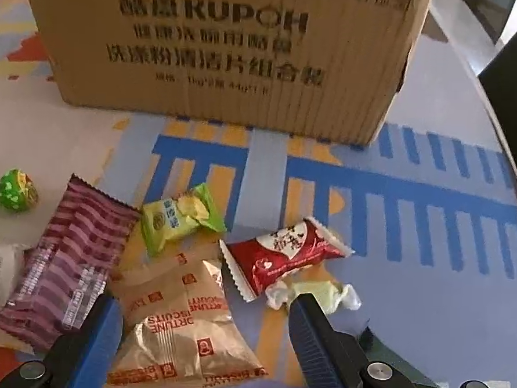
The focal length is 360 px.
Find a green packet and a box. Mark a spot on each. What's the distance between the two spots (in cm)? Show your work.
Green packet: pixel (169, 219), depth ≈ 18.9 cm
Box: pixel (240, 2), depth ≈ 16.0 cm
Difference in the image plane ≈ 11.6 cm
Depth difference = 18.9 - 16.0 = 2.9 cm
Straight-line distance = sqrt(difference in the image plane^2 + depth difference^2) = sqrt(11.6^2 + 2.9^2) = 12.0 cm
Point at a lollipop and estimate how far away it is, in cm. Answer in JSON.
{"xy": [18, 193], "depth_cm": 19.4}
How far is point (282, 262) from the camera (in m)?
0.168
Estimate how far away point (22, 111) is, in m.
0.264
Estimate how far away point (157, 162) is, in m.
0.227
